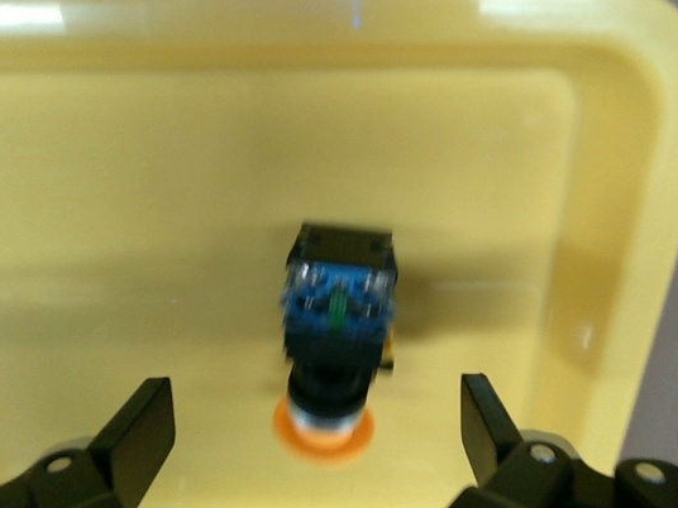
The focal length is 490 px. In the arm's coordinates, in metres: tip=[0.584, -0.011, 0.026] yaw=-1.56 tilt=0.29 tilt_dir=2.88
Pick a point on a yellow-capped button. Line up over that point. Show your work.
Yellow-capped button: pixel (337, 320)
Spot straight below the gripper: (317, 382)
Error right in the image ≈ 0.007 m
Error up in the image ≈ 0.026 m
Image right, in the arm's axes = (cos(yaw), sin(yaw)) = (cos(-1.56), sin(-1.56)) = (0.011, -1.000)
Image up, in the arm's axes = (-sin(yaw), cos(yaw)) = (1.000, 0.011)
Move = error right × image right + error up × image up = 0.007 × (0.011, -1.000) + 0.026 × (1.000, 0.011) = (0.026, -0.007) m
New position = tip + move = (0.584, -0.011) + (0.026, -0.007) = (0.610, -0.018) m
Distance to move = √(0.026² + (-0.007)²) = 0.027 m
Lined up to begin with (within 0.02 m)? 0.027 ≥ 0.02, so no
